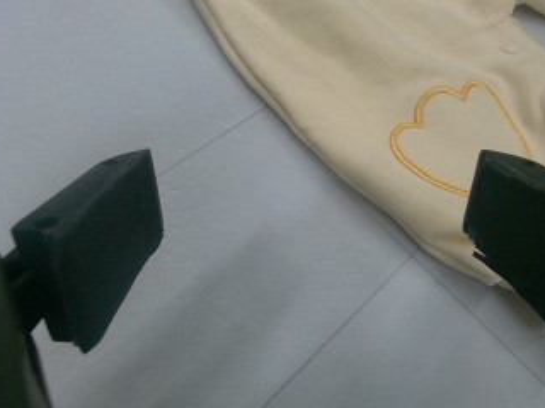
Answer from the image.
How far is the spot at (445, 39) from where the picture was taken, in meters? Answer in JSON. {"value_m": 0.179}
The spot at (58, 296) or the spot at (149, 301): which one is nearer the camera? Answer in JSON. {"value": "spot at (58, 296)"}
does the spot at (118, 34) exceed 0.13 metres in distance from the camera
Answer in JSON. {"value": true}
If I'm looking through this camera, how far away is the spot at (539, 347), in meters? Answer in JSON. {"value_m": 0.133}
